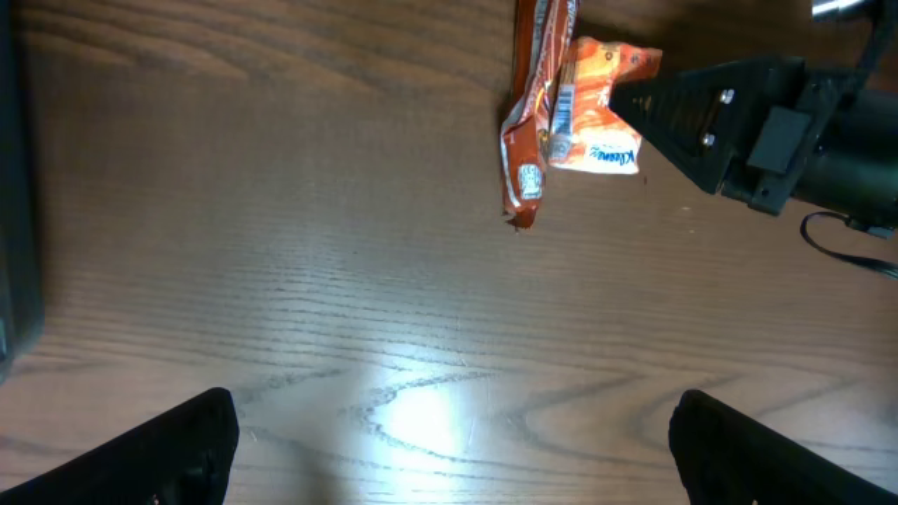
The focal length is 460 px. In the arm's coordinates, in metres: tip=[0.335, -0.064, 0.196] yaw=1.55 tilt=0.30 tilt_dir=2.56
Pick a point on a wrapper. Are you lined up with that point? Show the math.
Wrapper: at (538, 104)
Going straight down, the gripper lands at: (400, 242)
Error right in the picture ≈ 0.075 m
Error up in the picture ≈ 0.084 m
Picture right, in the arm's axes = (cos(yaw), sin(yaw)) = (cos(1.55), sin(1.55)) = (0.021, 1.000)
Picture up, in the arm's axes = (-sin(yaw), cos(yaw)) = (-1.000, 0.021)
Move = error right · picture right + error up · picture up = 0.075 · (0.021, 1.000) + 0.084 · (-1.000, 0.021) = (-0.082, 0.077) m
Goal = tip + move = (0.335, -0.064) + (-0.082, 0.077) = (0.253, 0.013) m
Distance to move = √((-0.082)² + 0.077²) = 0.112 m
Lined up (within 0.02 m)? 0.112 ≥ 0.02, so no
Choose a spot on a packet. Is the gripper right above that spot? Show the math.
Packet: at (601, 114)
Going straight down, the gripper lands at: (400, 242)
Error right in the picture ≈ 0.114 m
Error up in the picture ≈ 0.079 m
Picture right, in the arm's axes = (cos(yaw), sin(yaw)) = (cos(1.55), sin(1.55)) = (0.021, 1.000)
Picture up, in the arm's axes = (-sin(yaw), cos(yaw)) = (-1.000, 0.021)
Move = error right · picture right + error up · picture up = 0.114 · (0.021, 1.000) + 0.079 · (-1.000, 0.021) = (-0.077, 0.116) m
Goal = tip + move = (0.335, -0.064) + (-0.077, 0.116) = (0.258, 0.052) m
Distance to move = √((-0.077)² + 0.116²) = 0.139 m
Lined up (within 0.02 m)? 0.139 ≥ 0.02, so no
